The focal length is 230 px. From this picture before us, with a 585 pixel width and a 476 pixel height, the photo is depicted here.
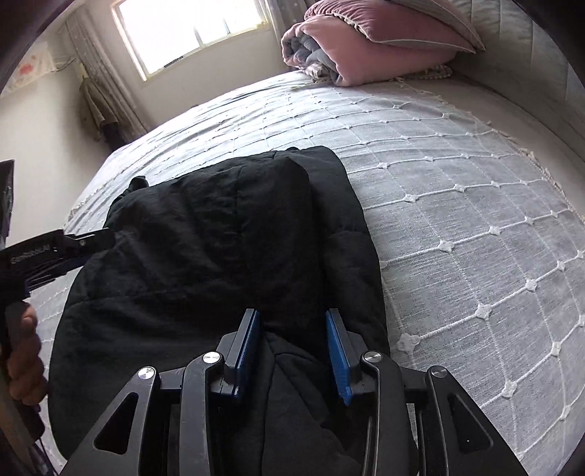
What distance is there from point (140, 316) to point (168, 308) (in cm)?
2.4

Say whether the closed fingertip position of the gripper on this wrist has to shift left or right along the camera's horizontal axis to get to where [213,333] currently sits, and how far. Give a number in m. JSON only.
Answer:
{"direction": "left", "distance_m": 0.047}

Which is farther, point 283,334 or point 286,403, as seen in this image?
point 283,334

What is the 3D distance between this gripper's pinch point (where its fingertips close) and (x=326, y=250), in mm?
44

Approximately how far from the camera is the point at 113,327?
0.388 feet

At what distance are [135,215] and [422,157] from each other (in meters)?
0.339

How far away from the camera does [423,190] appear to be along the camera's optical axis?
0.711ft

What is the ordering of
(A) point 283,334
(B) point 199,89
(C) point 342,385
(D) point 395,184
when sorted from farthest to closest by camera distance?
1. (B) point 199,89
2. (D) point 395,184
3. (A) point 283,334
4. (C) point 342,385

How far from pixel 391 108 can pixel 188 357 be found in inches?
20.08

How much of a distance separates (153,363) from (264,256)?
0.315ft

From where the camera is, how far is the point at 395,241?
0.190m

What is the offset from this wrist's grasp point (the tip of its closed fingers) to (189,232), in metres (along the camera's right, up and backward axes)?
(-0.068, 0.052, -0.005)

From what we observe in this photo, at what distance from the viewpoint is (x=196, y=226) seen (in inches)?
5.32

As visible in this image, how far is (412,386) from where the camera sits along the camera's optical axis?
0.061m

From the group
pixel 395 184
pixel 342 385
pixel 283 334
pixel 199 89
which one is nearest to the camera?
pixel 342 385

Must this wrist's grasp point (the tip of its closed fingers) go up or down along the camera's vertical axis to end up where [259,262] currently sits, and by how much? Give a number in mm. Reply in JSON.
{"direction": "up", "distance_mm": 33}

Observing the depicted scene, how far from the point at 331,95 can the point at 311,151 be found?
0.396 meters

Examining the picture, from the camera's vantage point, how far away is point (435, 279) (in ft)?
0.519

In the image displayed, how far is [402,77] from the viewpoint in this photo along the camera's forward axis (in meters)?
0.510

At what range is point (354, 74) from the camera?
48.2cm

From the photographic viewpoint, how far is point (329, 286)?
0.398 ft

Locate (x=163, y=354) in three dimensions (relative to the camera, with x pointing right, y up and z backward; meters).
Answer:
(-0.078, -0.058, -0.110)

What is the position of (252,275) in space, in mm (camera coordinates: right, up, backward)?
(-22, -10, -119)

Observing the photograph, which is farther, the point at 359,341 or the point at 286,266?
the point at 286,266

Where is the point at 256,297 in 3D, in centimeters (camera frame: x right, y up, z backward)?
(-1.9, -2.1, -11.6)

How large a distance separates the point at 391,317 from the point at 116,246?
0.226 metres

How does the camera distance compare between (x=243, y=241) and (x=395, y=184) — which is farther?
(x=395, y=184)
